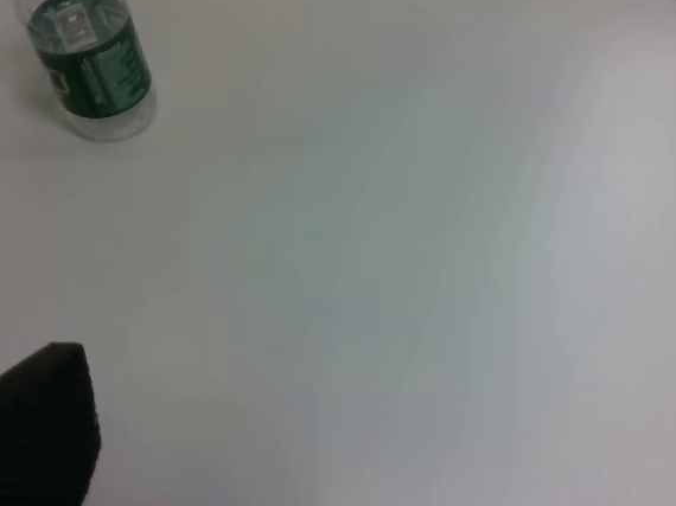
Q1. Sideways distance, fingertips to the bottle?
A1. left 14.9 centimetres

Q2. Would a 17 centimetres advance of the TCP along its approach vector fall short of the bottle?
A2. yep

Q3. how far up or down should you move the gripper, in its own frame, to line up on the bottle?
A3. up 3.2 centimetres

